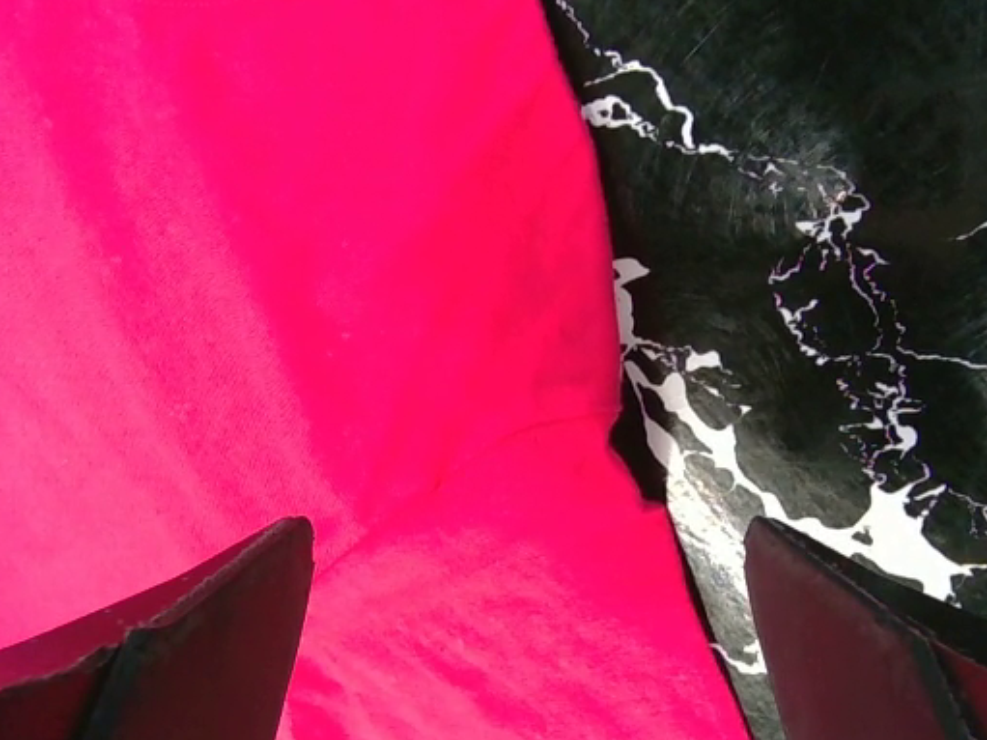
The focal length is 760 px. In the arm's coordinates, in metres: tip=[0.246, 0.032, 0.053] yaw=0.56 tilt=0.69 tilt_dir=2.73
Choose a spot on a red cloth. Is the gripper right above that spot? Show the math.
Red cloth: at (259, 246)
Spot straight below the gripper: (595, 473)
Error right in the image ≈ -0.092 m
Error up in the image ≈ 0.052 m
Image right, in the arm's axes = (cos(yaw), sin(yaw)) = (cos(0.56), sin(0.56)) = (0.847, 0.531)
Image up, in the arm's axes = (-sin(yaw), cos(yaw)) = (-0.531, 0.847)
Move = error right × image right + error up × image up = -0.092 × (0.847, 0.531) + 0.052 × (-0.531, 0.847) = (-0.106, -0.005) m
Target = tip + move = (0.246, 0.032) + (-0.106, -0.005) = (0.140, 0.027) m
Distance to move = √((-0.106)² + (-0.005)²) = 0.106 m
Lined up (within 0.02 m)? 0.106 ≥ 0.02, so no
